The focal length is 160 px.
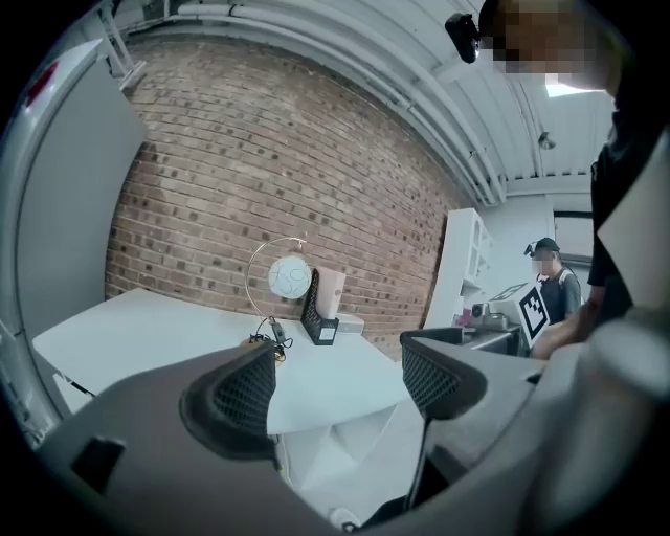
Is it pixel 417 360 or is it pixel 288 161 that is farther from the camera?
pixel 288 161

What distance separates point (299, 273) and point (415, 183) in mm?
1246

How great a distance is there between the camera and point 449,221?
1.29 metres

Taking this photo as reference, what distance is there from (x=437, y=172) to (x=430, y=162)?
12.4 cm

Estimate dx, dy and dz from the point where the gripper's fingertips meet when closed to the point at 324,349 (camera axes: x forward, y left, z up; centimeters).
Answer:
(50.1, 6.0, -29.5)

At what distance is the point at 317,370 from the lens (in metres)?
0.47

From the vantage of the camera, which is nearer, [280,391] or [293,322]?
[280,391]

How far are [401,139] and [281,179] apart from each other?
3.467 ft

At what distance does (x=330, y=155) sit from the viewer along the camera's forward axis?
809 mm

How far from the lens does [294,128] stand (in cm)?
69.6

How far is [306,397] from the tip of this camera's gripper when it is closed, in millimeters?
380

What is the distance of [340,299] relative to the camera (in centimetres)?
95.0

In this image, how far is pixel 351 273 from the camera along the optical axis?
960 millimetres

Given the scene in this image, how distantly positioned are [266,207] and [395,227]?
0.85 metres

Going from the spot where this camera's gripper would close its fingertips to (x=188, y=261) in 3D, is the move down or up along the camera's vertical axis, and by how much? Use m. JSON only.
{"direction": "up", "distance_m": 0.073}

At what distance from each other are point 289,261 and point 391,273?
0.86 metres

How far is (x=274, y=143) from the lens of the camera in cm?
67.0

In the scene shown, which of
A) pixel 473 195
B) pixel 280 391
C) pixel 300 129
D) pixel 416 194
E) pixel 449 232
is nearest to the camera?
pixel 280 391

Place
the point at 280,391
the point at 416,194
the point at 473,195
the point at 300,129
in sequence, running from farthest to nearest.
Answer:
the point at 473,195, the point at 416,194, the point at 300,129, the point at 280,391

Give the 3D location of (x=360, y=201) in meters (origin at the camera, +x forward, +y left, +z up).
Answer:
(0.932, -0.148, 0.397)

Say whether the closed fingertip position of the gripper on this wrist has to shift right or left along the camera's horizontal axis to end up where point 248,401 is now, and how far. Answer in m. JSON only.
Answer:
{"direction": "left", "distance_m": 0.050}

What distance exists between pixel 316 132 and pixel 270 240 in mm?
681

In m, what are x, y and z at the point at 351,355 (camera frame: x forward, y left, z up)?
(0.614, -0.062, -0.381)

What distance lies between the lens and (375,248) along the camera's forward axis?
1021 mm

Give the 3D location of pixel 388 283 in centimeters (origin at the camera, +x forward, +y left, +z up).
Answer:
(111.6, -38.1, -12.9)

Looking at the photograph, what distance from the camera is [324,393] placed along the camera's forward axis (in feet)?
1.21

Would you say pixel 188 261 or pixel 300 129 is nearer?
pixel 188 261
